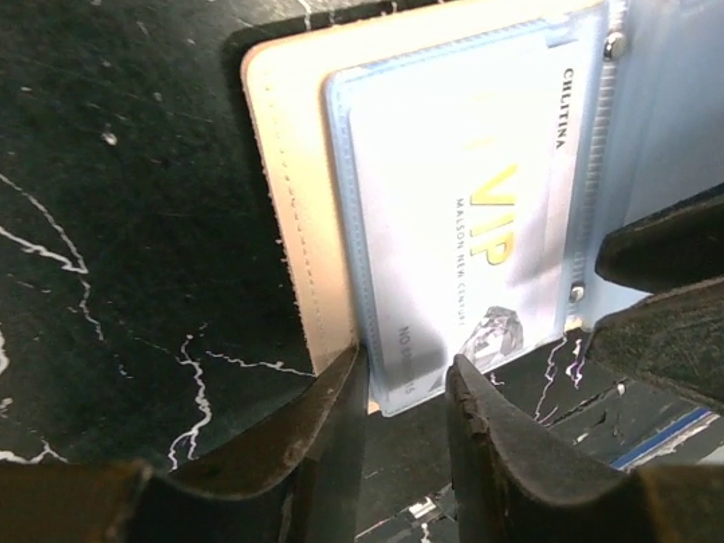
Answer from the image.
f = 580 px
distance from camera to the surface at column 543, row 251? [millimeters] About 148 mm.
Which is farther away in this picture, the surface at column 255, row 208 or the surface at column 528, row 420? The surface at column 255, row 208.
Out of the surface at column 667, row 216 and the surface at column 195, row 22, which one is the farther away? The surface at column 667, row 216.
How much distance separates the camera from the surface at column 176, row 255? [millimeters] About 117 mm.
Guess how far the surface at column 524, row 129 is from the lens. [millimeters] About 125 mm.
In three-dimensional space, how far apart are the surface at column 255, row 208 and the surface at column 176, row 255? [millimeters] About 18 mm.
